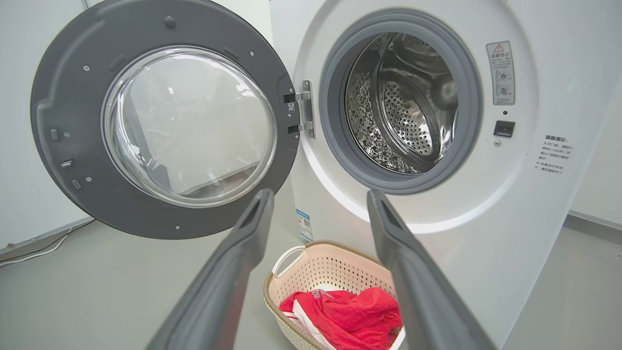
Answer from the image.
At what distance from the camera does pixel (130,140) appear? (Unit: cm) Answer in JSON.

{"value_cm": 34.1}

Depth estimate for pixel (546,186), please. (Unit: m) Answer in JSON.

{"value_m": 0.274}

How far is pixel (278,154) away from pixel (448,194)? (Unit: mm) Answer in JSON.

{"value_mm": 324}

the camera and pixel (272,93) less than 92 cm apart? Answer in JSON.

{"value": true}

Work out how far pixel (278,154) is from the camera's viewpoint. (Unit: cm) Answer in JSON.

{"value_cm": 50.0}

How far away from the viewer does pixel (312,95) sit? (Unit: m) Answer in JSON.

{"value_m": 0.503}

